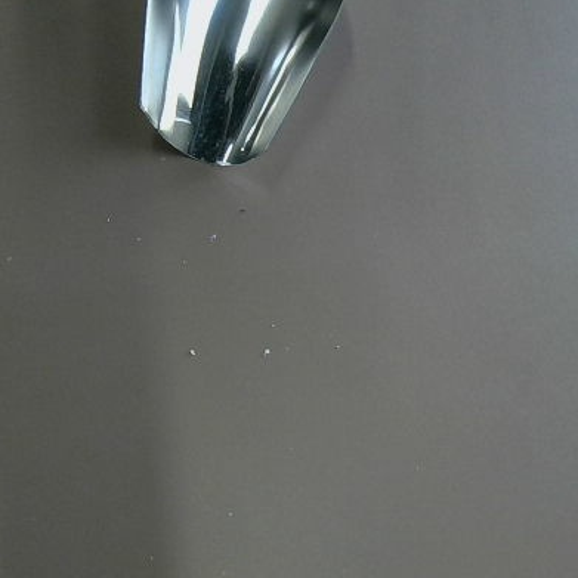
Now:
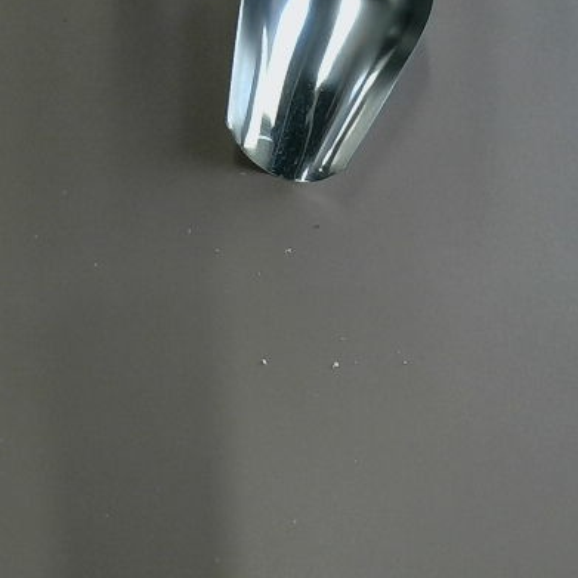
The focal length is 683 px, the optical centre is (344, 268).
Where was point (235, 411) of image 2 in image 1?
[165, 405]
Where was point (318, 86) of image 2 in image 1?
[237, 64]
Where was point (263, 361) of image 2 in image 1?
[192, 352]
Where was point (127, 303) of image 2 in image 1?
[45, 298]
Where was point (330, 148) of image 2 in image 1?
[251, 128]
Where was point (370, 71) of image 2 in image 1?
[289, 47]
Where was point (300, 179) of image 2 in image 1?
[222, 162]
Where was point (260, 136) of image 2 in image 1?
[177, 118]
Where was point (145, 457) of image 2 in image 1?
[71, 457]
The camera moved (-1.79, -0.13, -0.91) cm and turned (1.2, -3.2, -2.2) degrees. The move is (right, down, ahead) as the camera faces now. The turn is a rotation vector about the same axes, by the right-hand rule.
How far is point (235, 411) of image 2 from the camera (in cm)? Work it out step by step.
Same point in image 1: (165, 405)
Lens distortion: small
With the camera's turn undone = (165, 405) rotated by (-1.2, 3.2, 2.2) degrees = (199, 412)
Parallax in x = 199 - 235 = -36 px
Pixels from centre = 199 - 344 = -145 px
Depth = (focal length * move right - pixels from centre * move ahead) / parallax = (683 * (-1.79) - (-145) * (-0.91)) / (-36) = (-1222.57 - 131.95) / (-36) = -1354.52 / (-36) = 37.6 cm
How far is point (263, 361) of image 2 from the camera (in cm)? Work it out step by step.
Same point in image 1: (192, 352)
Lens distortion: small
With the camera's turn undone = (192, 352) rotated by (-1.2, 3.2, 2.2) degrees = (228, 360)
Parallax in x = 228 - 263 = -35 px
Pixels from centre = 228 - 344 = -116 px
Depth = (focal length * move right - pixels from centre * move ahead) / parallax = (683 * (-1.79) - (-116) * (-0.91)) / (-35) = (-1222.57 - 105.56) / (-35) = -1328.13 / (-35) = 37.9 cm
